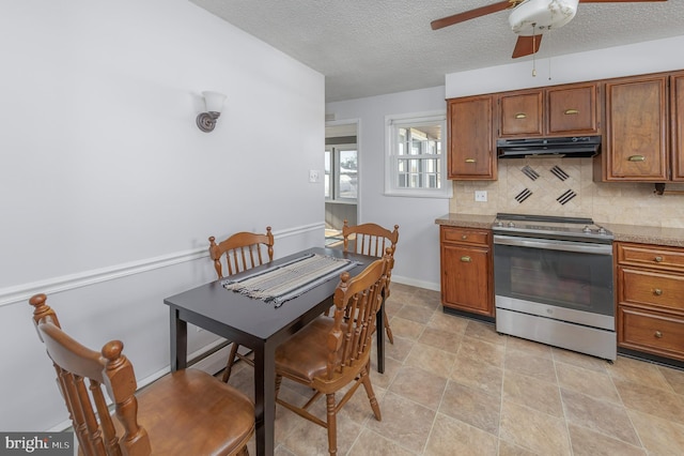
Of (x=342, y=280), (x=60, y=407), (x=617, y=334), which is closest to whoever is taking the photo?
(x=342, y=280)

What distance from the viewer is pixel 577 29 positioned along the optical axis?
231 cm

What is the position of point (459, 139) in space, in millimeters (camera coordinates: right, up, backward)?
(1191, 897, -3148)

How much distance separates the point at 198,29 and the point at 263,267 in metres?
1.62

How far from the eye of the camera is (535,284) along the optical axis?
8.46 ft

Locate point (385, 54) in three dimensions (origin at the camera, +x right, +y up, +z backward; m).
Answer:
(0.38, 1.53, -2.73)

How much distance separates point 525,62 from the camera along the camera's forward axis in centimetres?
291

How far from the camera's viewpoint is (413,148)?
13.0ft

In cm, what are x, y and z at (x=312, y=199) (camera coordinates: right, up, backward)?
(-30, 29, -319)

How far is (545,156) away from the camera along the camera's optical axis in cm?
300

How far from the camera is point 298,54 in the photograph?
2730 millimetres

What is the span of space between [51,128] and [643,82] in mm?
3906

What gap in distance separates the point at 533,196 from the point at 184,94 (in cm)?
321

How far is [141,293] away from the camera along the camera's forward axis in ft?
5.97

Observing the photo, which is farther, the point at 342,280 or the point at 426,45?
the point at 426,45

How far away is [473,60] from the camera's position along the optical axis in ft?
9.53

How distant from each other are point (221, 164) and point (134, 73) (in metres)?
0.71

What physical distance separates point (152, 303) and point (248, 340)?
3.31 feet

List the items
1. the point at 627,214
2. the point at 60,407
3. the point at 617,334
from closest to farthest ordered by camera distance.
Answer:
1. the point at 60,407
2. the point at 617,334
3. the point at 627,214

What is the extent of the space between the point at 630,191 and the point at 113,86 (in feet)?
12.9

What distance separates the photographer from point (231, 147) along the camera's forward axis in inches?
90.2

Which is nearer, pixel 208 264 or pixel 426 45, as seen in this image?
pixel 208 264

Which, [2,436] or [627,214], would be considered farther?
[627,214]
